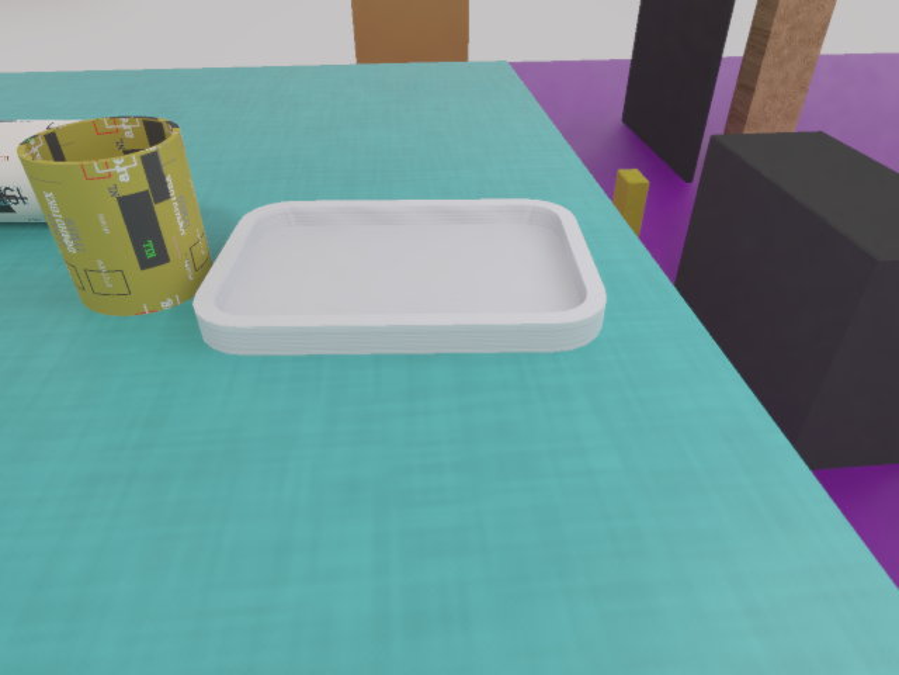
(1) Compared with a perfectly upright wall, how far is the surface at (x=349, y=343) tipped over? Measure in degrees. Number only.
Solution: 0
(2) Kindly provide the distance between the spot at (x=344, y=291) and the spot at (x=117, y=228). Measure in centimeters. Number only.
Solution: 9.4
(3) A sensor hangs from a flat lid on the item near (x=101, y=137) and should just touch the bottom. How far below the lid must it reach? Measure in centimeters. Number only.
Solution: 6.0
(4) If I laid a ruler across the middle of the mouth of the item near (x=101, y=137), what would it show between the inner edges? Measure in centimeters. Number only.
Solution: 5.5
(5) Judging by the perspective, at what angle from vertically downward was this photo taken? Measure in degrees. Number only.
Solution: 54
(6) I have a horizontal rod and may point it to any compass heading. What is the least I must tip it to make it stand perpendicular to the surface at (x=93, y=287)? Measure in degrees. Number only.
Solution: 1
